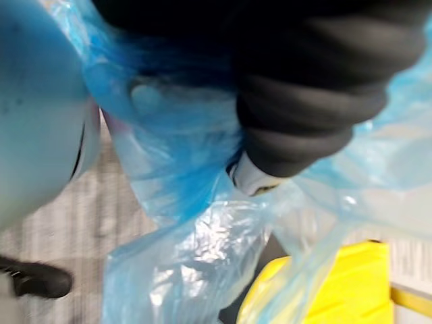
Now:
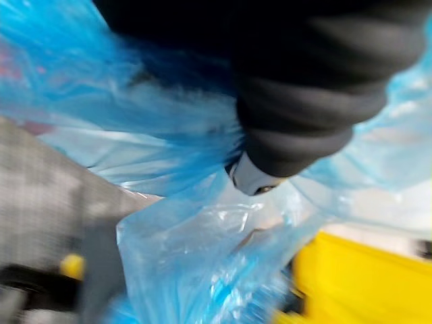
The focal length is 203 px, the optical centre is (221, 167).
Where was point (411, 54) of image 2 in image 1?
on the gripper
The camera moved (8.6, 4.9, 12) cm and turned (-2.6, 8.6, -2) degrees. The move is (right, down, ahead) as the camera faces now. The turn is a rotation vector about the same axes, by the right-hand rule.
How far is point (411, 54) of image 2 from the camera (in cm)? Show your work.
Match in image 1: it moves with the camera, so can't triangulate
Depth ≈ 3.8 cm
